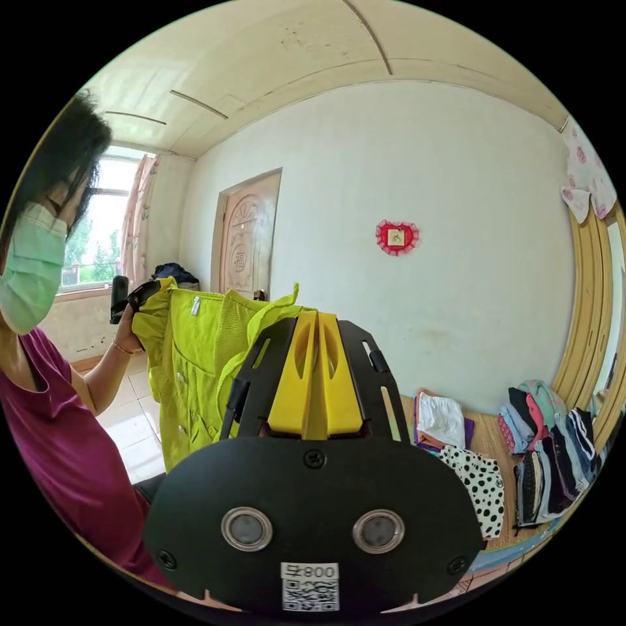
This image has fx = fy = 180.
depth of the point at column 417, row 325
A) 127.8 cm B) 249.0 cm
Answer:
A
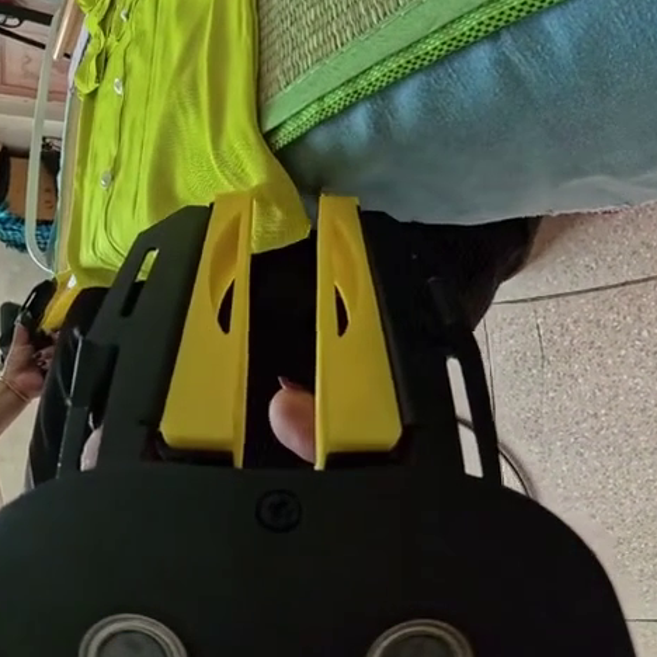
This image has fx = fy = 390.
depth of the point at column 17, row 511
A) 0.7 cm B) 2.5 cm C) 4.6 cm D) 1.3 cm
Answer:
C
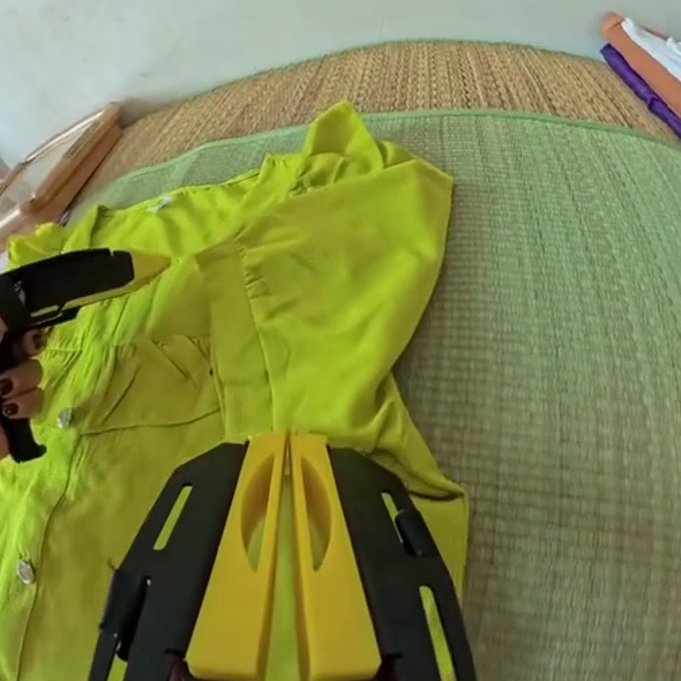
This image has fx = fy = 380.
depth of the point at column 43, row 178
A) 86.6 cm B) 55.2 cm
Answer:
B
